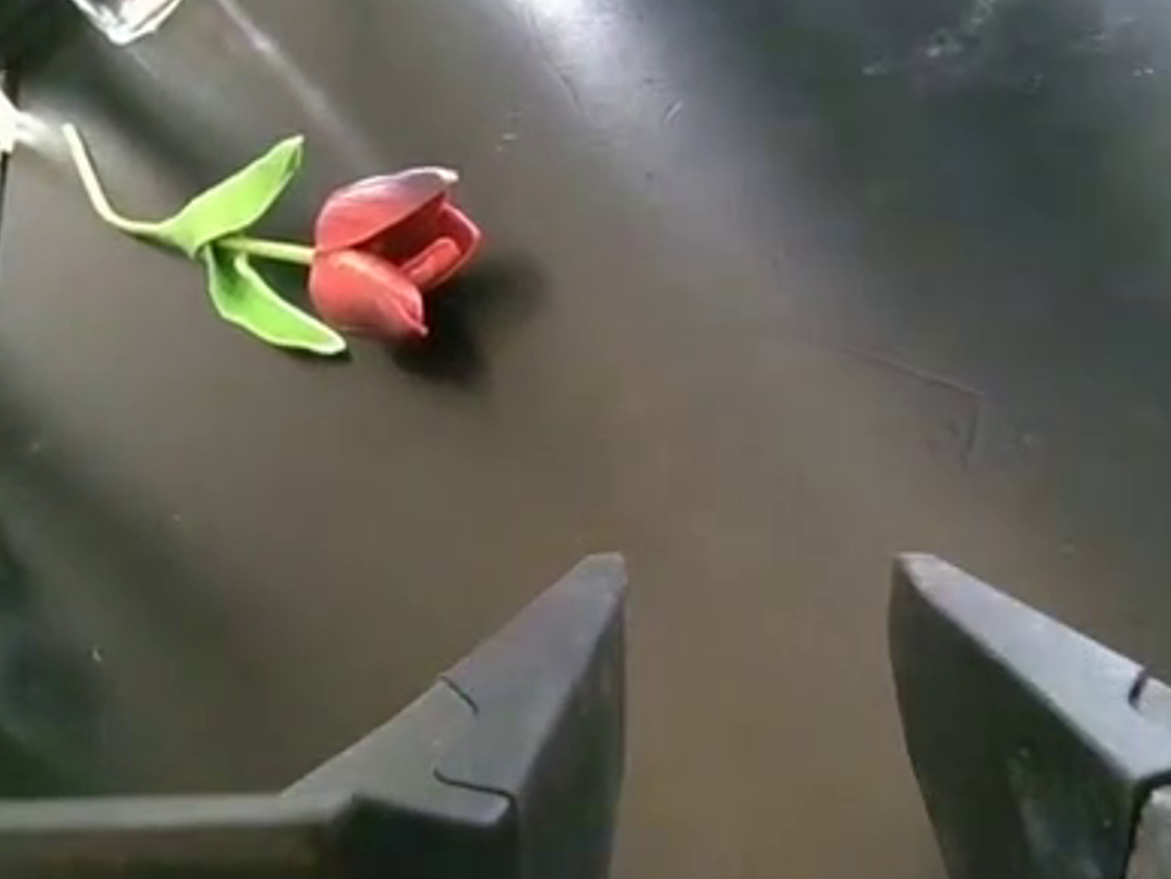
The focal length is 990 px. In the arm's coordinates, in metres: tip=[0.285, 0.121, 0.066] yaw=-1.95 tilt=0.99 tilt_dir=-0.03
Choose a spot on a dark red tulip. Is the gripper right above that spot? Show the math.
Dark red tulip: pixel (401, 234)
Going straight down, the gripper lands at: (960, 744)
Error right in the image: about -0.123 m
Error up in the image: about 0.142 m
Image right, in the arm's axes = (cos(yaw), sin(yaw)) = (cos(-1.95), sin(-1.95)) = (-0.370, -0.929)
Image up, in the arm's axes = (-sin(yaw), cos(yaw)) = (0.929, -0.370)
Move = error right * image right + error up * image up = -0.123 * (-0.370, -0.929) + 0.142 * (0.929, -0.370) = (0.177, 0.062) m
New position = tip + move = (0.285, 0.121) + (0.177, 0.062) = (0.462, 0.183) m
Length of the move = sqrt(0.177^2 + 0.062^2) = 0.188 m
Lined up (within 0.02 m)? 0.188 >= 0.02, so no
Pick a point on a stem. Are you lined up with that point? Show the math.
Stem: pixel (280, 250)
Going straight down, the gripper lands at: (960, 744)
Error right in the image: about -0.178 m
Error up in the image: about 0.161 m
Image right, in the arm's axes = (cos(yaw), sin(yaw)) = (cos(-1.95), sin(-1.95)) = (-0.370, -0.929)
Image up, in the arm's axes = (-sin(yaw), cos(yaw)) = (0.929, -0.370)
Move = error right * image right + error up * image up = -0.178 * (-0.370, -0.929) + 0.161 * (0.929, -0.370) = (0.215, 0.106) m
New position = tip + move = (0.285, 0.121) + (0.215, 0.106) = (0.500, 0.227) m
Length of the move = sqrt(0.215^2 + 0.106^2) = 0.240 m
Lined up (within 0.02 m)? 0.240 >= 0.02, so no
